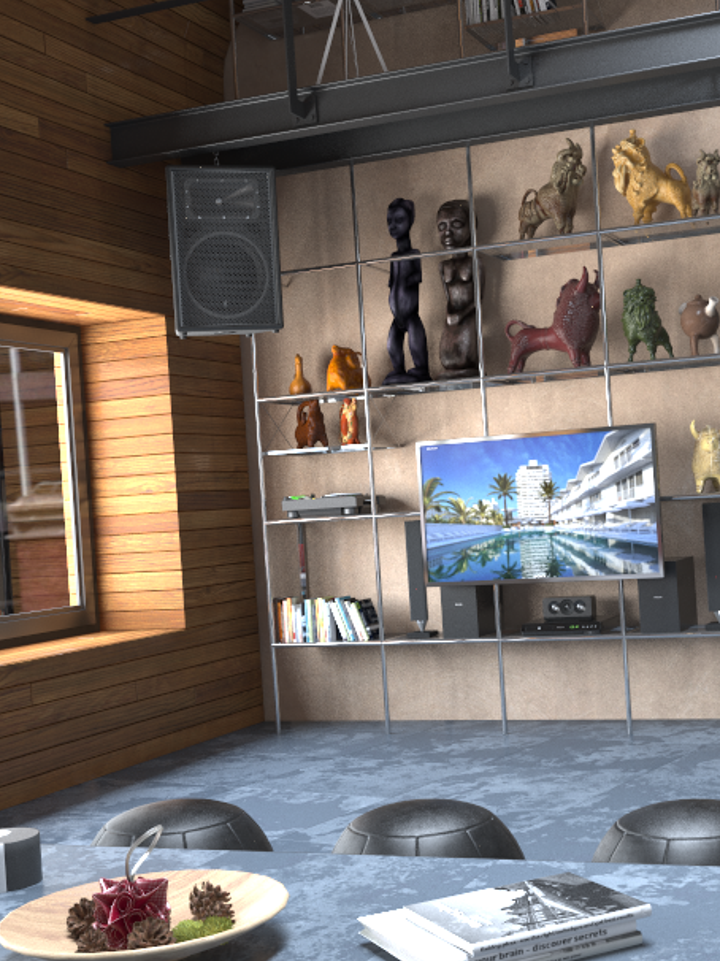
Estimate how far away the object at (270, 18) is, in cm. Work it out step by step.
Opposite edges: (240, 22), (302, 17)
True size: about 29.2 cm
Size in pixels = sqrt((302 - 240)^2 + (22 - 17)^2) = 62 px
Focal length: about 1410 px
Depth = focal length * true size / size in pixels = 1410 * 29.2 / 62 = 664.1 cm
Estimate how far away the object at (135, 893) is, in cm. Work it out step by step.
Opposite edges: (151, 827), (162, 944)
True size: about 16.3 cm
Size in pixels = sqrt((162 - 151)^2 + (944 - 827)^2) = 118 px
Depth = focal length * true size / size in pixels = 1410 * 16.3 / 118 = 194.8 cm
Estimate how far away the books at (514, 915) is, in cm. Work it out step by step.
Opposite edges: (407, 906), (650, 911)
True size: about 32.4 cm
Size in pixels = sqrt((650 - 407)^2 + (911 - 906)^2) = 243 px
Depth = focal length * true size / size in pixels = 1410 * 32.4 / 243 = 188.0 cm
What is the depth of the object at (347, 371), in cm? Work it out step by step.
Opposite edges: (336, 344), (336, 391)
True size: about 21.8 cm
Size in pixels = 391 - 344 = 47 px
Depth = focal length * true size / size in pixels = 1410 * 21.8 / 47 = 654.0 cm
